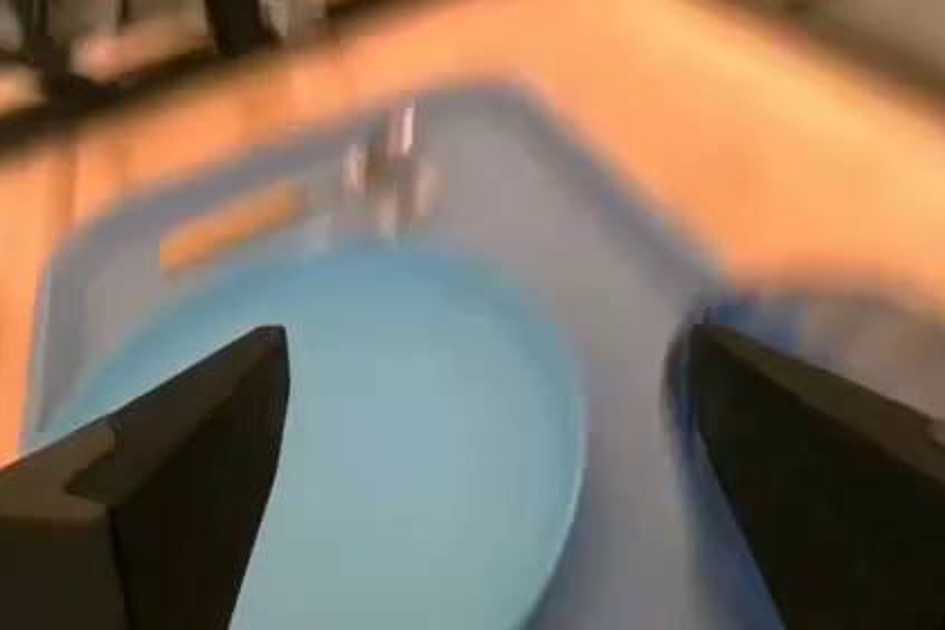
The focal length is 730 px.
Q: alignment move for the round bright-blue plate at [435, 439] (cm)?
A: left by 0.2; down by 14.6
Q: Estimate how far from the lens the round bright-blue plate is. I need it in cm.
A: 32.3
